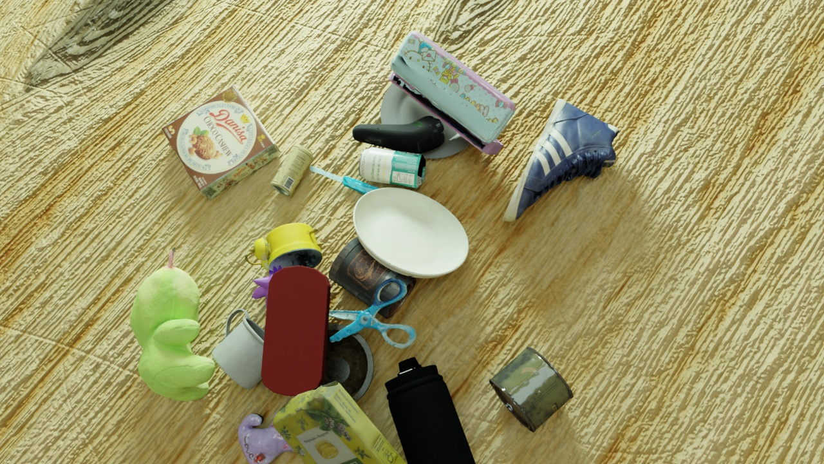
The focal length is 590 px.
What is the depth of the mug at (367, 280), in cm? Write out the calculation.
Edge pixels: (338, 254), (404, 301)
Actual span parallel to the image plane ≈ 12.2 cm
Apparent span = √((404 - 338)² + (301 - 254)²) = 81 px
Distance from the camera = focal length · actual span / apparent span = 590 · 12.2 / 81 = 88.9 cm
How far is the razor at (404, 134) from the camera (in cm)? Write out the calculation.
Edge pixels: (353, 138), (444, 127)
Actual span parallel to the image plane ≈ 14.9 cm
Apparent span = √((444 - 353)² + (138 - 127)²) = 92 px
Distance from the camera = focal length · actual span / apparent span = 590 · 14.9 / 92 = 95.6 cm
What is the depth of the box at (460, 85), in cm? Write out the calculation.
Edge pixels: (398, 50), (502, 129)
Actual span parallel to the image plane ≈ 20.7 cm
Apparent span = √((502 - 398)² + (129 - 50)²) = 131 px
Distance from the camera = focal length · actual span / apparent span = 590 · 20.7 / 131 = 93.2 cm
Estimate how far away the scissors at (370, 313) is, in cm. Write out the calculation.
Edge pixels: (329, 337), (415, 337)
Actual span parallel to the image plane ≈ 12.1 cm
Apparent span = 415 - 329 = 86 px
Distance from the camera = focal length · actual span / apparent span = 590 · 12.1 / 86 = 83.0 cm
